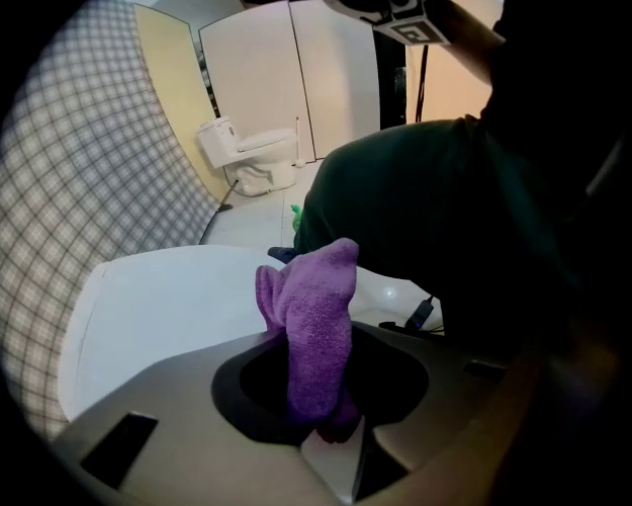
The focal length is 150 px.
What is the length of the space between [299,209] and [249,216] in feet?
1.880

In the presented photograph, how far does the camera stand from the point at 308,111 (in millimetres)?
1151

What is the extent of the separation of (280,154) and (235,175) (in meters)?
0.448

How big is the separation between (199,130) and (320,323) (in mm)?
1323

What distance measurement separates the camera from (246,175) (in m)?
1.158

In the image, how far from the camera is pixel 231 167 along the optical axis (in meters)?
1.062

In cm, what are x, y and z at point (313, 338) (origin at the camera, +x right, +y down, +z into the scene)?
(-0.1, 5.1, 8.4)

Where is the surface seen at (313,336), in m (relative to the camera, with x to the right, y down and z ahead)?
(-0.001, 0.050, 0.084)

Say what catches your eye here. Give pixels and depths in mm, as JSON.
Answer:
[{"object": "purple microfibre cloth", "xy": [313, 328], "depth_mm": 85}]

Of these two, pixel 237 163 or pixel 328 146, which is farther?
pixel 328 146

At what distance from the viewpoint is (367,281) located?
0.622 metres

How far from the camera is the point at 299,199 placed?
3.512 feet

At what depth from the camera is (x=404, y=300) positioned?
1.791 feet

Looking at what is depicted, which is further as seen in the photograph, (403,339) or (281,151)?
(281,151)

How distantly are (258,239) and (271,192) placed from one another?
543 millimetres

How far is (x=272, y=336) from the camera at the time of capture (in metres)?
0.090

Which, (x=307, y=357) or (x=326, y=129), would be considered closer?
(x=307, y=357)

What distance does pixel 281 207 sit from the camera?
104.1cm
